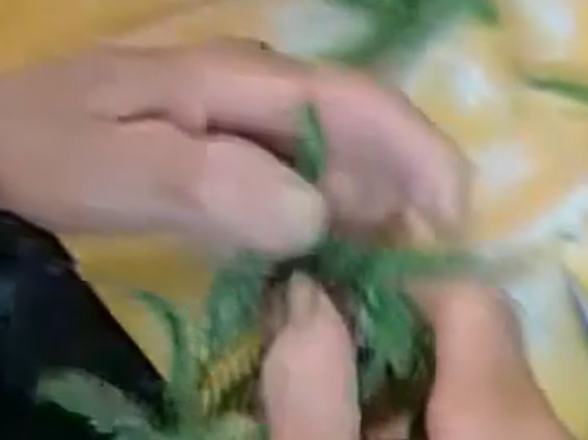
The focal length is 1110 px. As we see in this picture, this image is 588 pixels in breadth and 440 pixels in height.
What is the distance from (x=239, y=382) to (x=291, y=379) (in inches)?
2.67

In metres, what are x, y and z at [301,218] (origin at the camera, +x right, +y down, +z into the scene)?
(0.002, 0.000, 0.261)

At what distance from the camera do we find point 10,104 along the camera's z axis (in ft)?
0.994

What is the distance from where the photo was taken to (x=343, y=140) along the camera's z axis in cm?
27.4

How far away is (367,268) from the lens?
267 mm

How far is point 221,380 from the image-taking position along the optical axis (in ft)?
1.022

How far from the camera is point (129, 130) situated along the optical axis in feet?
0.918

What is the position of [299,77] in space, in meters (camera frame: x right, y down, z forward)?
(0.001, -0.035, 0.276)

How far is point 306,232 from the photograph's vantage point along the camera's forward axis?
0.261 metres

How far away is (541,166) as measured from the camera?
395mm

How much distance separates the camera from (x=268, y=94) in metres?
0.276

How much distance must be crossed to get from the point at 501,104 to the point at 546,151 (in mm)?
26

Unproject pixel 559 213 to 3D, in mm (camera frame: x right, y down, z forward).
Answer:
(93, -2, 385)

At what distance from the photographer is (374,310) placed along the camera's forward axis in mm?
265
